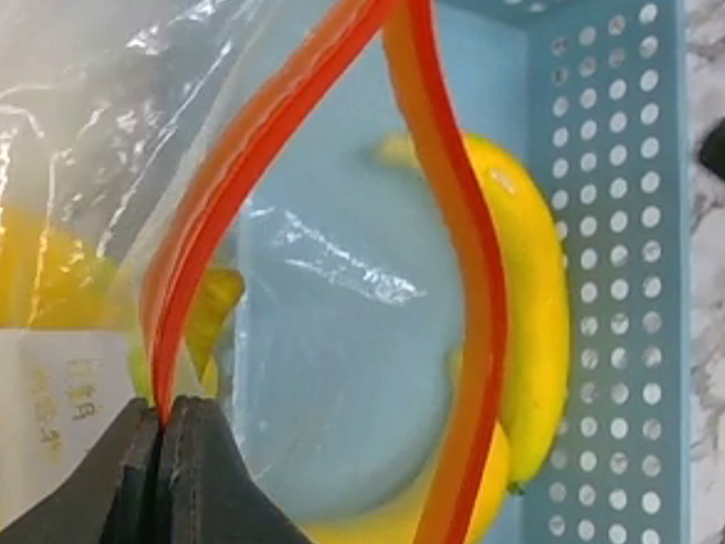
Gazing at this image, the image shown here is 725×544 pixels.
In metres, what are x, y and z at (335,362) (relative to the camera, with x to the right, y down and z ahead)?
(-0.012, 0.038, 0.410)

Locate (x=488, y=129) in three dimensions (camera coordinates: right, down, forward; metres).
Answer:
(0.058, -0.067, 0.477)

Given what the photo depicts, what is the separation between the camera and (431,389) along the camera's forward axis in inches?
17.30

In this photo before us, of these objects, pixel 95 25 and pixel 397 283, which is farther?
pixel 397 283

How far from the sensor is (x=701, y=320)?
1.833 feet

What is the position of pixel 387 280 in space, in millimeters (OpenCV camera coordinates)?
(10, 4, 431)

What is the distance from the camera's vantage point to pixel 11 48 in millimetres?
344

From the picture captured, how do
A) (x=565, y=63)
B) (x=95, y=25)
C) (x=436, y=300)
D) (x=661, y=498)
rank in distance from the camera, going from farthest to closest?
(x=565, y=63)
(x=436, y=300)
(x=661, y=498)
(x=95, y=25)

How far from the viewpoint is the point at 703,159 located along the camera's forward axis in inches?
8.41

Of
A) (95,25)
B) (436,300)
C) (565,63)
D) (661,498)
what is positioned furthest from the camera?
(565,63)

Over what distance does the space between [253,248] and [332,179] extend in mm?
52

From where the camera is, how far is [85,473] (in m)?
0.105

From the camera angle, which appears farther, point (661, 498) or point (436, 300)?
point (436, 300)

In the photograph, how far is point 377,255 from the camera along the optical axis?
429 millimetres

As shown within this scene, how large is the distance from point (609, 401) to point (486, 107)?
0.148 m

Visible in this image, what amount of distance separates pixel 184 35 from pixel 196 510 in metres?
0.319

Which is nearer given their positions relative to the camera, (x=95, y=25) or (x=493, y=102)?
(x=95, y=25)

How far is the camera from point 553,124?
0.482m

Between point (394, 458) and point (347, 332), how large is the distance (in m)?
0.059

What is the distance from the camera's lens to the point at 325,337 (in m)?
0.408

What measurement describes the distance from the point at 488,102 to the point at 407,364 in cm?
13.5

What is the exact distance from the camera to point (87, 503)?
95 mm

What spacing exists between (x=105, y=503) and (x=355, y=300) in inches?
12.80
